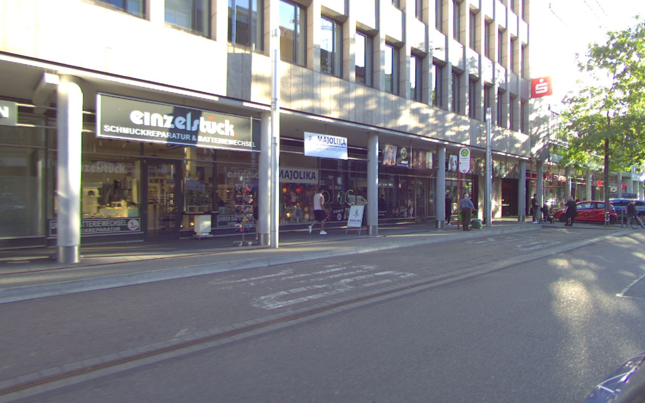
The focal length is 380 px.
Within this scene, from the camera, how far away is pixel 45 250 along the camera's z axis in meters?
9.24

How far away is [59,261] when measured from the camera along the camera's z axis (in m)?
7.67

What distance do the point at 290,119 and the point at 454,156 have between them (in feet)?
32.5

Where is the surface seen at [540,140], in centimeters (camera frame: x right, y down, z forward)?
(1436, -389, 2628)

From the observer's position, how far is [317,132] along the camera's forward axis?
12.8 metres

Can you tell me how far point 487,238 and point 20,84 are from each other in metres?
14.9

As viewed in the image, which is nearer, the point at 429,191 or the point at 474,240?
the point at 474,240

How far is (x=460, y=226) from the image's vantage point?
1787cm

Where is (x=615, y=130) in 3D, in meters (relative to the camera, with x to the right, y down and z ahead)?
(16.12, -3.77, 22.11)

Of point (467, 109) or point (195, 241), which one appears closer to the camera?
point (195, 241)

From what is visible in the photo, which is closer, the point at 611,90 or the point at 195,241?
the point at 195,241

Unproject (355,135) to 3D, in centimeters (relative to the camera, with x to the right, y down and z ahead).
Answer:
(138, -266, 1613)

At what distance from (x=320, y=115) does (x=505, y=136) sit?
1444cm

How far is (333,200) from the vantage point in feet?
86.9

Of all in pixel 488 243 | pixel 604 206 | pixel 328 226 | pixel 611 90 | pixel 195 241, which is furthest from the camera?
pixel 604 206

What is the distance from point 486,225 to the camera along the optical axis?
19.2 m

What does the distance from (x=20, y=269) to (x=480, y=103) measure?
20381 millimetres

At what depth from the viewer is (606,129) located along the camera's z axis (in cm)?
2259

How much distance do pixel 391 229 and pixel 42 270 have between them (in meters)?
12.6

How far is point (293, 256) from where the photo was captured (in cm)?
914

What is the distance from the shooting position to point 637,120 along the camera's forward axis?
22545mm

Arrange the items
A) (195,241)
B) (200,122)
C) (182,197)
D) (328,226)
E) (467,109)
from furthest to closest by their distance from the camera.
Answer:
(467,109) > (328,226) > (182,197) > (195,241) > (200,122)

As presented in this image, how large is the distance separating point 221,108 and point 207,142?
150 cm
